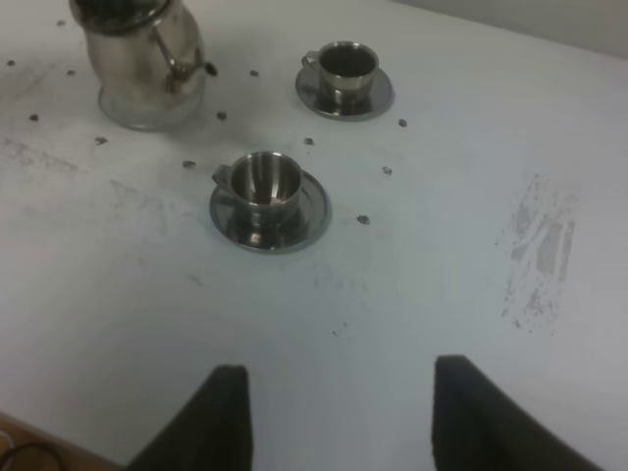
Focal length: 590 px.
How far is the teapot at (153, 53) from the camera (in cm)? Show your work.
Real size ~ 9.1 cm
Endpoints: (94, 71), (201, 39)
Size in pixels = sqrt((201 - 94)**2 + (71 - 39)**2) = 112 px
Depth = focal length * real size / size in pixels = 590 * 9.1 / 112 = 47.9 cm
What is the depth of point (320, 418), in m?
0.372
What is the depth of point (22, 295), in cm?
42.0
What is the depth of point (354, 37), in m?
0.656
